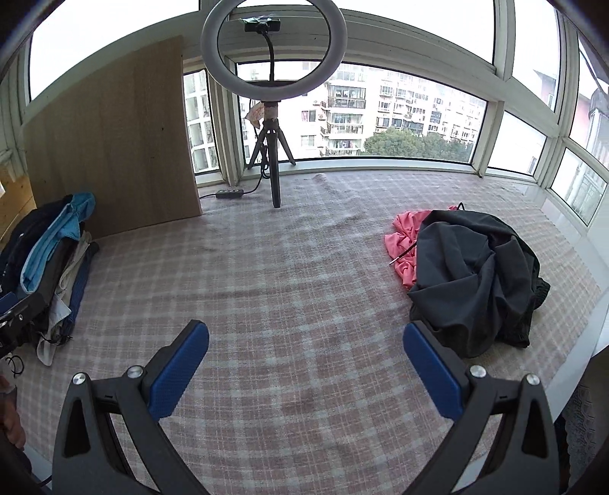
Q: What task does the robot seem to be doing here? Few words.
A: sorting or folding clothes
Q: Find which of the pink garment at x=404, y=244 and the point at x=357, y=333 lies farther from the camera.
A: The pink garment at x=404, y=244.
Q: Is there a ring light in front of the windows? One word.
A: Yes
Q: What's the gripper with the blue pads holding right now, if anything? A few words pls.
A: nothing, jaws are open
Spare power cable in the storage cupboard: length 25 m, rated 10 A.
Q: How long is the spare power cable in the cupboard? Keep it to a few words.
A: 25 m
